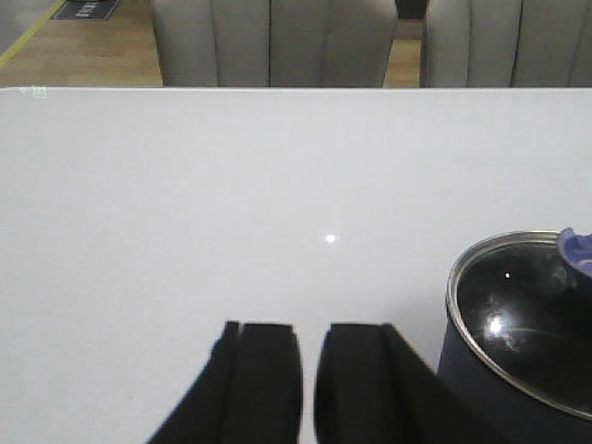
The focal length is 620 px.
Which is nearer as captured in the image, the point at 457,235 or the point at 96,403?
the point at 96,403

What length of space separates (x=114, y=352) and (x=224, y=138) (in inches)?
14.08

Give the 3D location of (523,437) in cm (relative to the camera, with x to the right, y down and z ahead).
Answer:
(13.0, 12.3, 35.6)

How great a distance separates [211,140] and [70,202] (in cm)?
19.0

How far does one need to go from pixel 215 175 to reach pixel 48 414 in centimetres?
32.9

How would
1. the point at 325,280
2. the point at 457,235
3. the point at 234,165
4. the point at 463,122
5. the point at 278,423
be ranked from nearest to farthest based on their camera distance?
the point at 278,423 → the point at 325,280 → the point at 457,235 → the point at 234,165 → the point at 463,122

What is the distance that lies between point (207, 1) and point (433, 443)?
1214mm

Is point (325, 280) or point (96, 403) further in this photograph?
point (325, 280)

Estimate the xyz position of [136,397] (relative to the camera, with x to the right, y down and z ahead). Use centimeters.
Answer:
(-11.1, 12.3, 43.9)

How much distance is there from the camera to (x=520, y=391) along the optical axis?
1.114 feet

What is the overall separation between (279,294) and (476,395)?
0.670ft

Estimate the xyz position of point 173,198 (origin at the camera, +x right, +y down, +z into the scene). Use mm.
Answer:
(-127, -24, 650)

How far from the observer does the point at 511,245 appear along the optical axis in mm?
442

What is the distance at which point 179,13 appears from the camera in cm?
114.3

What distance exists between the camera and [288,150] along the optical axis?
2.435 ft

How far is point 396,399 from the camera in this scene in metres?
0.102

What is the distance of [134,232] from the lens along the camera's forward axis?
0.598 meters

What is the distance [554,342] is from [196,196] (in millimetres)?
403

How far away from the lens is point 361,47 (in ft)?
4.033

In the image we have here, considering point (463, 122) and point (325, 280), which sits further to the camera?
point (463, 122)

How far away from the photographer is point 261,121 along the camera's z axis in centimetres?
80.7

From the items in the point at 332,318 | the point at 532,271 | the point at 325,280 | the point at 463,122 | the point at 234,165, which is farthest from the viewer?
the point at 463,122

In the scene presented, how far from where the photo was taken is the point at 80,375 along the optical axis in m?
0.455
